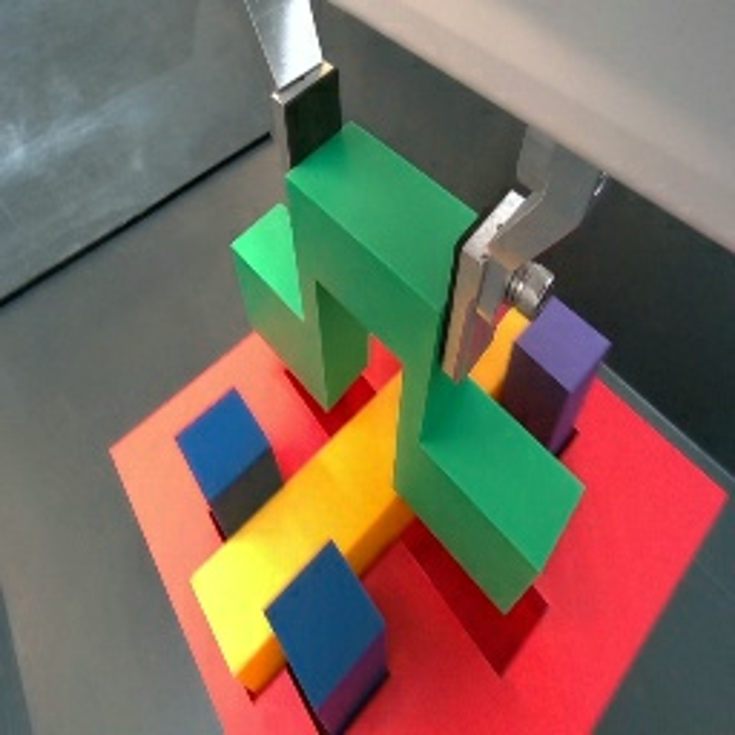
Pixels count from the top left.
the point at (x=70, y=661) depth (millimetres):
251
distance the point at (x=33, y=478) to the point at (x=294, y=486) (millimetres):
223
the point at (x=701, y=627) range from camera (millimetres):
241
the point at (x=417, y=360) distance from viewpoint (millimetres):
138
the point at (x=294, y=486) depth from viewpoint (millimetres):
201
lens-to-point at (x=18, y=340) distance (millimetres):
367
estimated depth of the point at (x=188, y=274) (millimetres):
390
